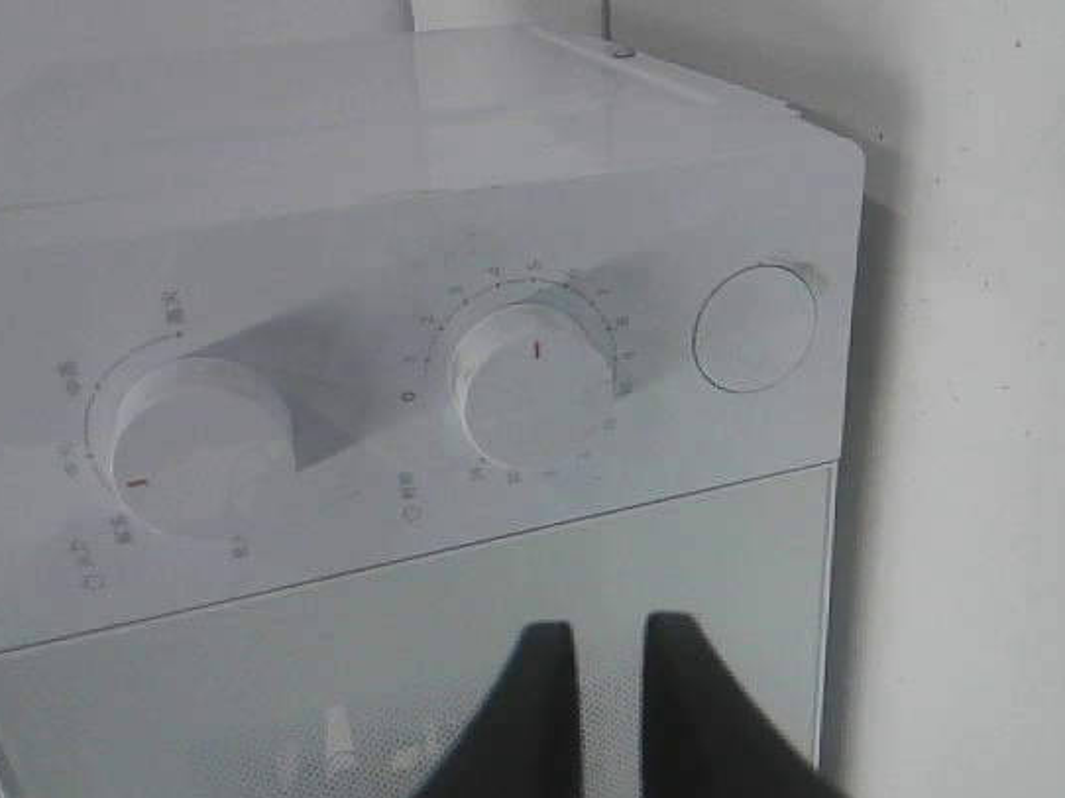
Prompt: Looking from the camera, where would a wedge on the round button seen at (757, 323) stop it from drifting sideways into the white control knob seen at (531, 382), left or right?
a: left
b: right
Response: a

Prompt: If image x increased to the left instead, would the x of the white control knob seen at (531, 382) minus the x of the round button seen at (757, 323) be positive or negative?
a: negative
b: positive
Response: b

